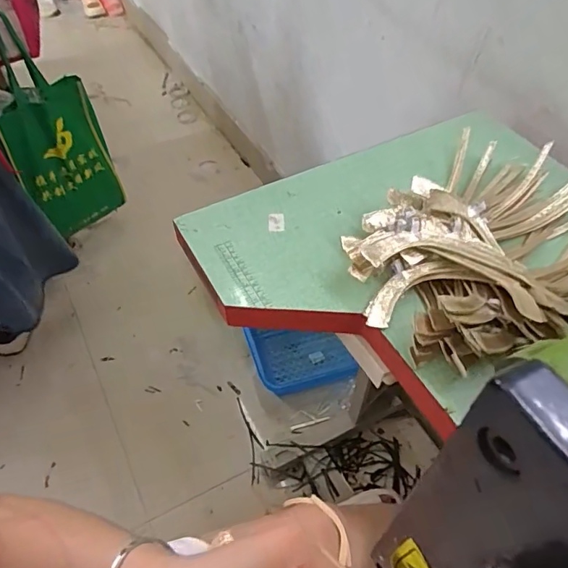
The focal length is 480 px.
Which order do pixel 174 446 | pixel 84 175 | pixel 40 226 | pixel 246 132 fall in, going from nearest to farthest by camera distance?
pixel 40 226
pixel 174 446
pixel 84 175
pixel 246 132

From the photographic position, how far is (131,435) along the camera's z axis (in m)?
1.24

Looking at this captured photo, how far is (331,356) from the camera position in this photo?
1.33 m

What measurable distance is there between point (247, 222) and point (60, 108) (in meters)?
0.95

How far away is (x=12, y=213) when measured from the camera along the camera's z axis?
3.327ft

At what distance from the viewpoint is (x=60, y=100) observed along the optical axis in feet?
4.20

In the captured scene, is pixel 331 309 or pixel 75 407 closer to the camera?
pixel 331 309

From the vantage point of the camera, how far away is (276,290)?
0.55 metres

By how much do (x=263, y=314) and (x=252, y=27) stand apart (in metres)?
1.33

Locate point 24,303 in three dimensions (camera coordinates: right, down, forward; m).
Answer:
(-0.613, 0.047, 1.113)

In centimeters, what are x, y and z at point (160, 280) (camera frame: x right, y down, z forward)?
(-39.2, -0.9, 151.8)

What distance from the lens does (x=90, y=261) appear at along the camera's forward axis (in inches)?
61.89

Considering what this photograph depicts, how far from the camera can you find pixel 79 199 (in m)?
1.48

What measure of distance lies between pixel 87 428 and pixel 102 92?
1.68 metres

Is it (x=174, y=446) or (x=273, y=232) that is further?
(x=174, y=446)

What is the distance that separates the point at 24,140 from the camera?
127.1cm

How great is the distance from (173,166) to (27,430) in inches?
44.53

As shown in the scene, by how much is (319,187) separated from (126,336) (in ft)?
3.05

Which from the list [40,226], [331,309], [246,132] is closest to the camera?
[331,309]

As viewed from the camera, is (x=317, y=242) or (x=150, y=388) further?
(x=150, y=388)

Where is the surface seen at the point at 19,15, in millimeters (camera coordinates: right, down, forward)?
(-610, -614, 1137)

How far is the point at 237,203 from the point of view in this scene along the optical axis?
63.6cm

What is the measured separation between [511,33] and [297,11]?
2.426 ft
